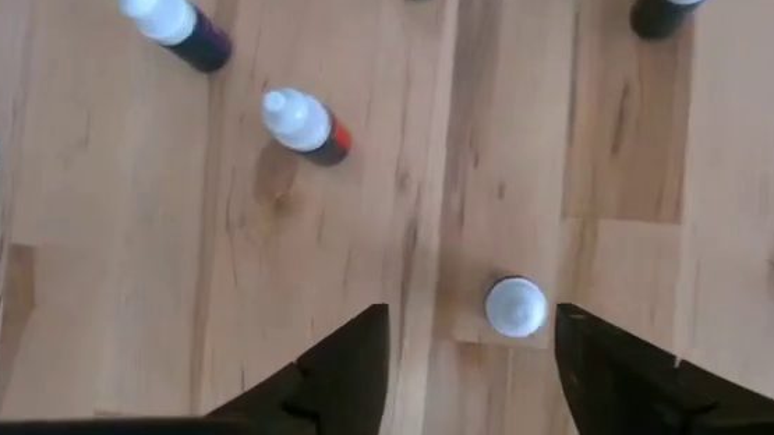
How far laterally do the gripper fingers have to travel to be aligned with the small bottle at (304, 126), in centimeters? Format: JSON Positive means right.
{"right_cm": -5.0}
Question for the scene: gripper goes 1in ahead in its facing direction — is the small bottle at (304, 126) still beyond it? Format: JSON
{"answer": true}
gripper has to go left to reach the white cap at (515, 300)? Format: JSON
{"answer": false}
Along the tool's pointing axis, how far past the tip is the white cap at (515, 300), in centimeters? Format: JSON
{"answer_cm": 1.8}
